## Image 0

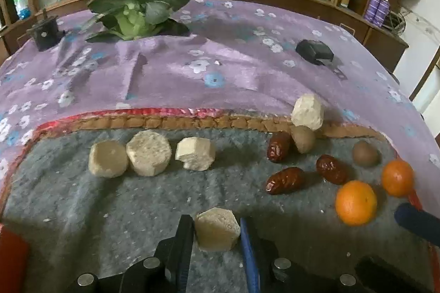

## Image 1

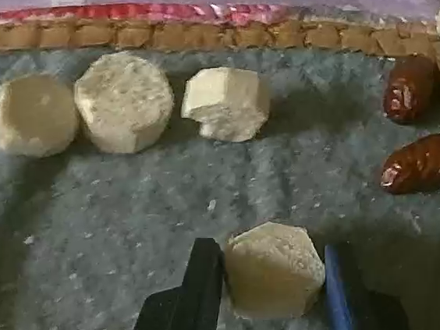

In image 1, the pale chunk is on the left.
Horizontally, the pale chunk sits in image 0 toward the left.
